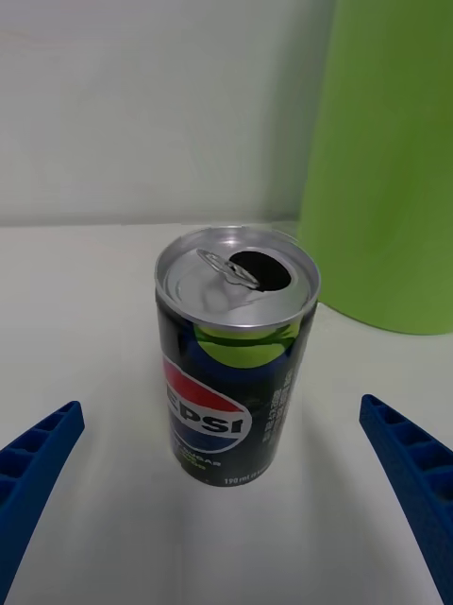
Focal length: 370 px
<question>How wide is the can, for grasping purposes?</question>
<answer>A grasp on the can requires a jaw opening of about 4.5cm.</answer>
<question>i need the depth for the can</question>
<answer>The can has a depth from the camera of 9.8cm.</answer>
